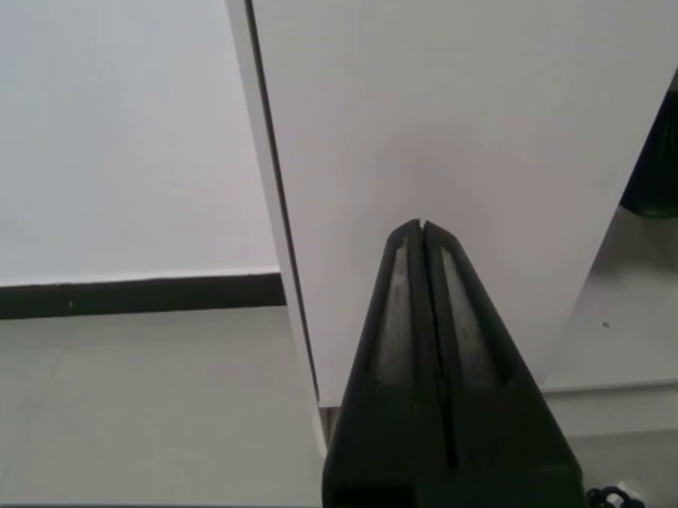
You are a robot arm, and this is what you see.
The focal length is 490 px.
| front-most of the spot at pixel (237, 496), the floor at (86, 418) | The spot at pixel (237, 496). |
| measured depth of the spot at pixel (625, 324) | 52.0cm. |
| viewer distance to the spot at pixel (78, 337) | 70.7cm. |
